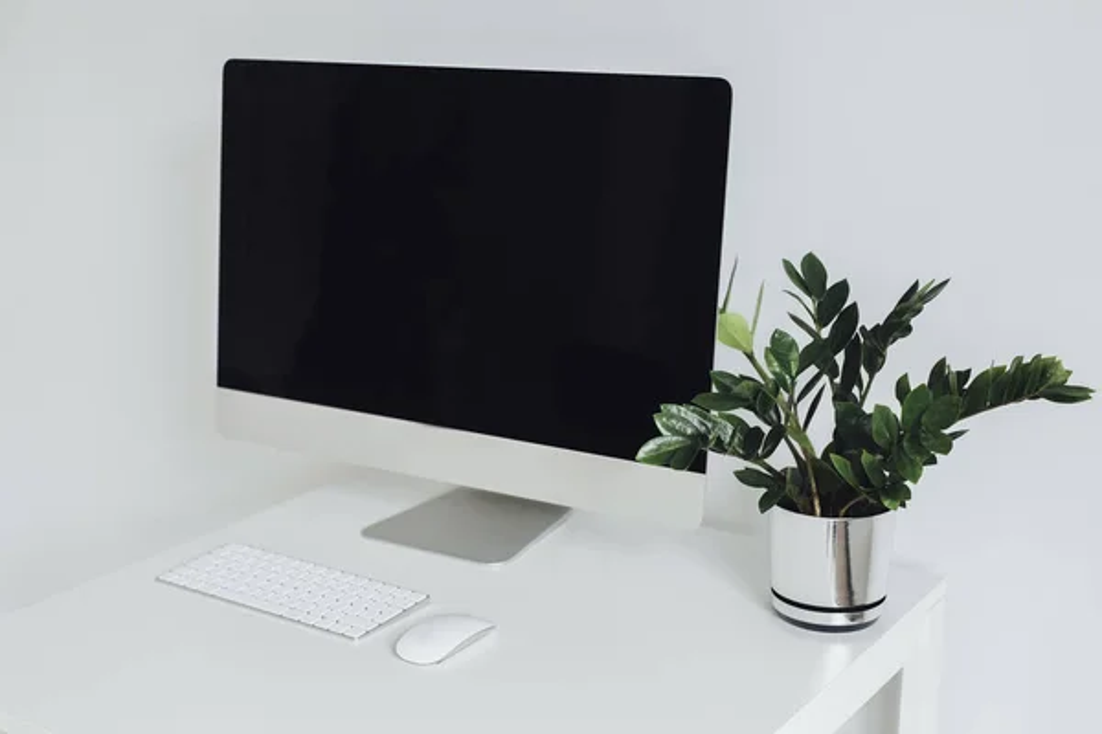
Q1. Give me the direct distance from the white keyboard at (296, 589) to the computer monitor at (471, 281). A rough figure will do. Answer in a sentence.
A1. The distance is about 0.4 meters.

Q2. the monitor stand or the white computer mouse nearer to camera
Answer in a sentence.
A2. The closer one is the white computer mouse.

Q3. i need the depth for the silver monitor frame
A rough figure will do. Answer in a sentence.
A3. The camera is 2.1 meters from the silver monitor frame.

Q4. how far away is the white keyboard from the camera in this shot
A rough figure will do. Tell me briefly.
A4. Roughly 2.0 meters from the viewpoint.

Q5. Measure the straight-line distance from the silver plant pot at (829, 567) to the white computer mouse at (441, 637). A rough figure will do. Answer in a sentence.
A5. It's about 0.4 meters.

Q6. distance camera the silver plant pot
A rough figure will do. Tell me briefly.
A6. Close to 1.9 meters.

Q7. How far is the computer monitor from where the picture was taken? A rough figure will do. Tell me briefly.
A7. Estimated at 2.1 meters.

